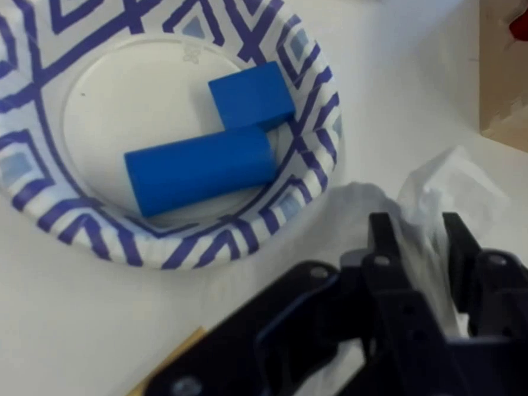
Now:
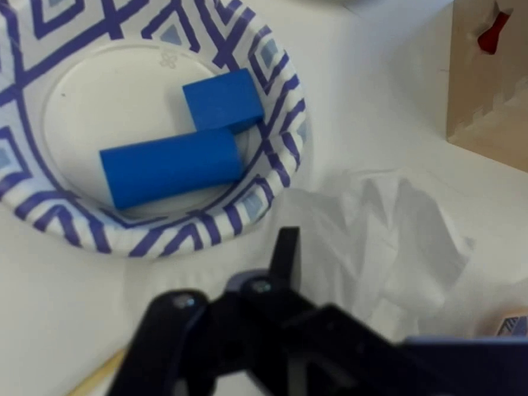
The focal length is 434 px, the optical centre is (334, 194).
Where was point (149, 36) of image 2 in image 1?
[171, 29]
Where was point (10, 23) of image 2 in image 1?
[27, 17]
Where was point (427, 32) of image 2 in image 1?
[455, 21]
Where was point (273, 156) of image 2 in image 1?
[308, 155]
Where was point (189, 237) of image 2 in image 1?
[226, 245]
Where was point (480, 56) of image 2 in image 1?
[514, 43]
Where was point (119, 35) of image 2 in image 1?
[140, 29]
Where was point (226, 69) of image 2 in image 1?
[252, 63]
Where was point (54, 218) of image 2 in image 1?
[81, 229]
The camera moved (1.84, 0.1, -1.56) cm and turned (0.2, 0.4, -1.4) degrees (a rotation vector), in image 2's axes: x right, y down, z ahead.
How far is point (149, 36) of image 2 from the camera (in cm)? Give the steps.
In image 1: (171, 29)
Lens distortion: small
Corrected for the turn = (171, 29) rotated by (-0.2, -0.4, 1.4) degrees = (172, 26)
Disparity in x = 172 − 149 = 23 px
Pixels from centre = 172 − 334 = -162 px
Depth = (focal length × move right − pixels from centre × move ahead) ÷ disparity = (434 × 1.84 − (-162) × (-1.56)) ÷ 23 = (798.56 − 252.72) ÷ 23 = 545.84 ÷ 23 = 23.7 cm
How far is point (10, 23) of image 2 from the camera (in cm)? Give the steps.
In image 1: (27, 17)
Lens distortion: small
Corrected for the turn = (27, 17) rotated by (-0.2, -0.4, 1.4) degrees = (27, 10)
Disparity in x = 27 − 10 = 17 px
Pixels from centre = 27 − 334 = -307 px
Depth = (focal length × move right − pixels from centre × move ahead) ÷ disparity = (434 × 1.84 − (-307) × (-1.56)) ÷ 17 = (798.56 − 478.92) ÷ 17 = 319.64 ÷ 17 = 18.8 cm
